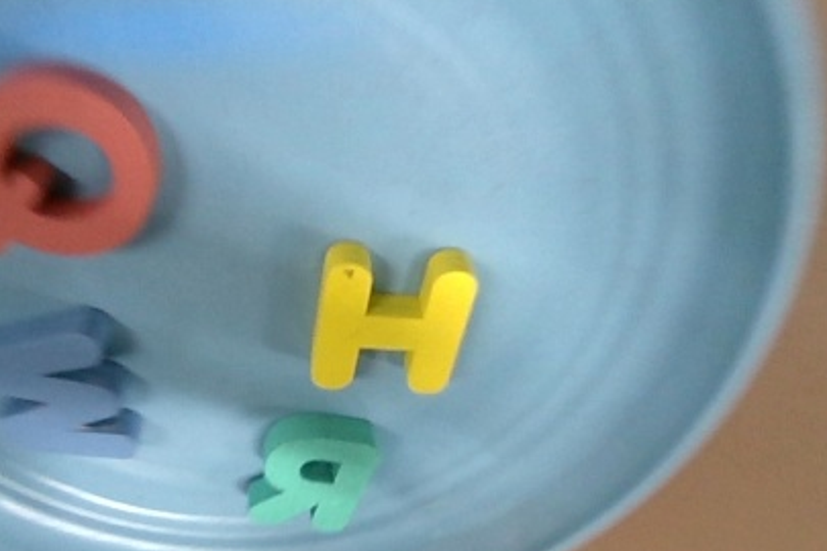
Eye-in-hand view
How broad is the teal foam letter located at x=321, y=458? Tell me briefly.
Close to 1.0 inches.
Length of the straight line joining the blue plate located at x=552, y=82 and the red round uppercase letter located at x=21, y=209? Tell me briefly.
Approximately 3.5 inches.
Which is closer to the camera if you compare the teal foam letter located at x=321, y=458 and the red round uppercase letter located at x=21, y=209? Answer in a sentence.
The red round uppercase letter is nearer.
